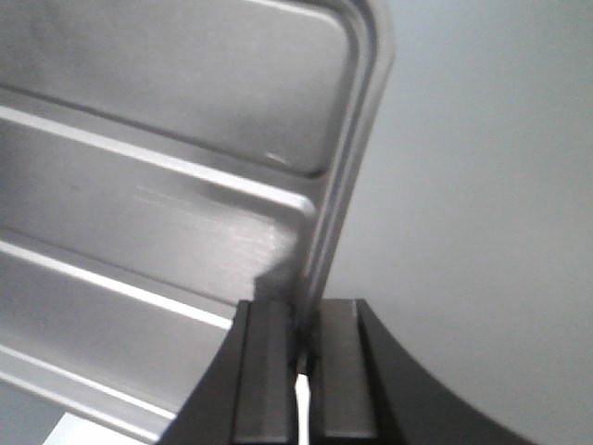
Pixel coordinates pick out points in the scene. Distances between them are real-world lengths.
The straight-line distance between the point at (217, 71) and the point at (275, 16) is 22 mm.
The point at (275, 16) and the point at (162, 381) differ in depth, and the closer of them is the point at (275, 16).
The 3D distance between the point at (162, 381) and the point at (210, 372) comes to 79 mm.
